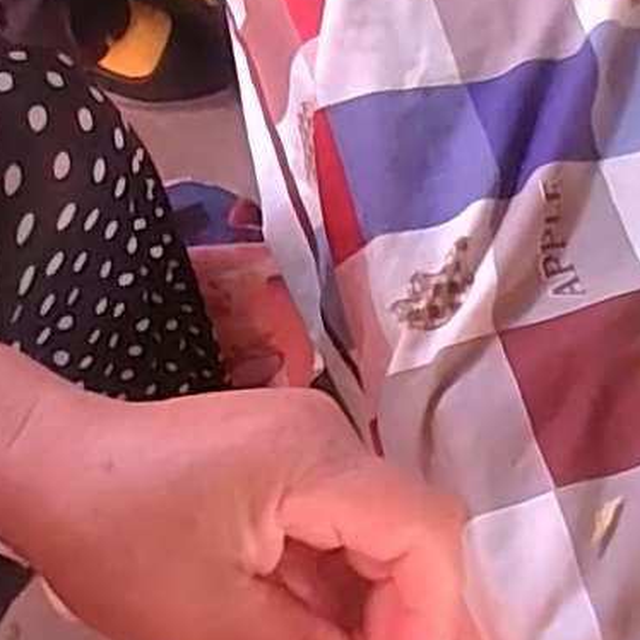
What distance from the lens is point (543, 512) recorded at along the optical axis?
39.9 centimetres

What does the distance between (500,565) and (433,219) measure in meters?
0.158

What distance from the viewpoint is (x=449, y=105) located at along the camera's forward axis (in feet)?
1.578

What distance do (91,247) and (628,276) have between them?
0.779ft

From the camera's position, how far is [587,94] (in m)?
0.482

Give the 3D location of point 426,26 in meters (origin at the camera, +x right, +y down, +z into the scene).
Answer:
(0.055, -0.152, 0.495)

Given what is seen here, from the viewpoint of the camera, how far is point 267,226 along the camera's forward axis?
553 millimetres

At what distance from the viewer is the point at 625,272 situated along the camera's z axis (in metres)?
0.444

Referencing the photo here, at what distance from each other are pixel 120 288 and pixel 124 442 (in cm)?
21.1

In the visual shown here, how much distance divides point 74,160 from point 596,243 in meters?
0.238

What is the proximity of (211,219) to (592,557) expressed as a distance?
324mm

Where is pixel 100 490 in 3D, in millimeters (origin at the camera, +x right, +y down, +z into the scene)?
(-53, 40, 241)

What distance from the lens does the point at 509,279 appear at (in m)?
0.438

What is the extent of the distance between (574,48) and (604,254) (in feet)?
0.383

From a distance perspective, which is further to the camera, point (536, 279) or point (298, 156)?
point (298, 156)

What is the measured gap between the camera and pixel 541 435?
0.413 metres

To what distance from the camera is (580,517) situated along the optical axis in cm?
39.8

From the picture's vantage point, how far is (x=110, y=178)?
394mm

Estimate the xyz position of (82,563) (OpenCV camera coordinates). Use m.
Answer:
(-0.056, 0.058, 0.241)
